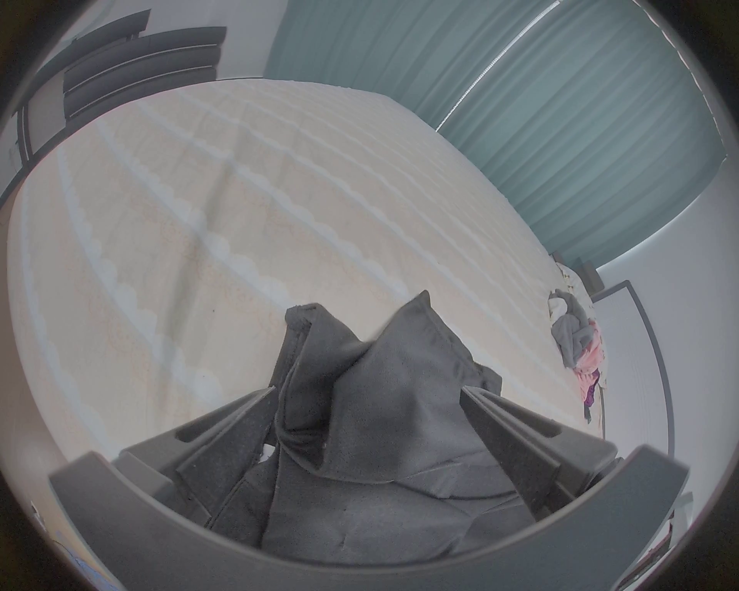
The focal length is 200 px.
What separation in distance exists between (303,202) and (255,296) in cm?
11.0

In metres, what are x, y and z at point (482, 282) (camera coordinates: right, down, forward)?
(0.182, -0.020, 0.296)

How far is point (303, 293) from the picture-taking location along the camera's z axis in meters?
0.148

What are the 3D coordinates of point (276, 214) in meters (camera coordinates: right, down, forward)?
(-0.085, -0.073, 0.164)

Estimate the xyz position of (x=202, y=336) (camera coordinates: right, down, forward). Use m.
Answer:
(-0.104, 0.026, 0.101)

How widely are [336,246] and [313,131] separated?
0.245 m

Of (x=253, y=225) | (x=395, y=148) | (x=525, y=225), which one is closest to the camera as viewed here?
(x=253, y=225)

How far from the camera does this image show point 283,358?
11.9 centimetres

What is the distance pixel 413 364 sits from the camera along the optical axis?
0.164 metres

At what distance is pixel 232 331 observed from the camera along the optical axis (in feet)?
0.367

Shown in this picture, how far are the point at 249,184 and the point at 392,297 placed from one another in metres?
0.180

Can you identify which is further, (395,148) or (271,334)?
(395,148)

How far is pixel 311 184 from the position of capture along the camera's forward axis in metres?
0.202

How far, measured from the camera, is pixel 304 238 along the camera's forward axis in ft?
0.552

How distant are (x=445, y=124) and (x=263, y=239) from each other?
5.036 feet

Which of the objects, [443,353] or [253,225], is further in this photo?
[443,353]

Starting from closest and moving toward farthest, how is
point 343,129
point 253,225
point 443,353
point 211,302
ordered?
point 211,302 → point 253,225 → point 443,353 → point 343,129

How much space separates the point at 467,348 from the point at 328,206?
222 millimetres

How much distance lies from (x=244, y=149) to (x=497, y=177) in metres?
1.573

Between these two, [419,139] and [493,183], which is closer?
[419,139]

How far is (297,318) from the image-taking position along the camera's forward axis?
0.132m

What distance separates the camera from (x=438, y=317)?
20.5 cm

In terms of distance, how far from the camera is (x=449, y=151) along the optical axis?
70.7cm
